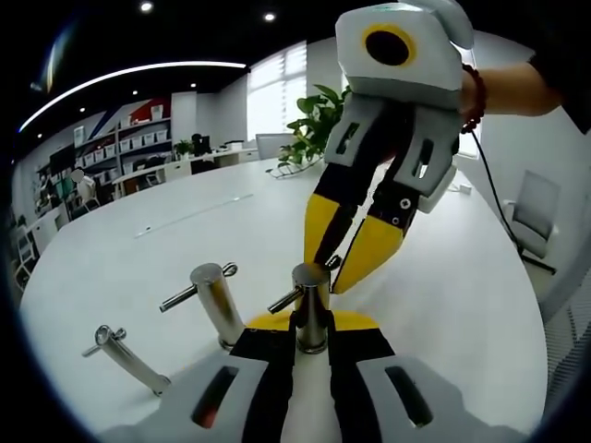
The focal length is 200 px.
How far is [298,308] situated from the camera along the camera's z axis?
0.102 meters

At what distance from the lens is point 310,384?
9.0cm

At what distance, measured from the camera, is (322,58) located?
217.9 centimetres

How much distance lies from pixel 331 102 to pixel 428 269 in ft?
2.303

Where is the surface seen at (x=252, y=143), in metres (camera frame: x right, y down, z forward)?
(-1.162, -1.722, 3.781)

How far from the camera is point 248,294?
16.4cm

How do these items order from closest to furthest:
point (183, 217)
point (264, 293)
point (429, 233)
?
point (264, 293)
point (429, 233)
point (183, 217)

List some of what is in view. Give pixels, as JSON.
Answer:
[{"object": "cotter pin", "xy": [283, 300]}]

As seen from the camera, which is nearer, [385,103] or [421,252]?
[385,103]

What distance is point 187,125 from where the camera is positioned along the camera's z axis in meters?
3.988

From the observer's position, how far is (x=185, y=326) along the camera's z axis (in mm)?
122

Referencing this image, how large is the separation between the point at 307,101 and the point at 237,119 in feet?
14.705

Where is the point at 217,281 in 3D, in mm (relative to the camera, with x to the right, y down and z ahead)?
(-46, 29, 89)

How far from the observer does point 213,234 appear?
0.268m

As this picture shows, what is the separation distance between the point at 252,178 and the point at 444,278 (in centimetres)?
61.9

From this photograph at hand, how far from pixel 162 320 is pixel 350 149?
0.201 m

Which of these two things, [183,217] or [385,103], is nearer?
[385,103]

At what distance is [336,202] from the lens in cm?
10.5
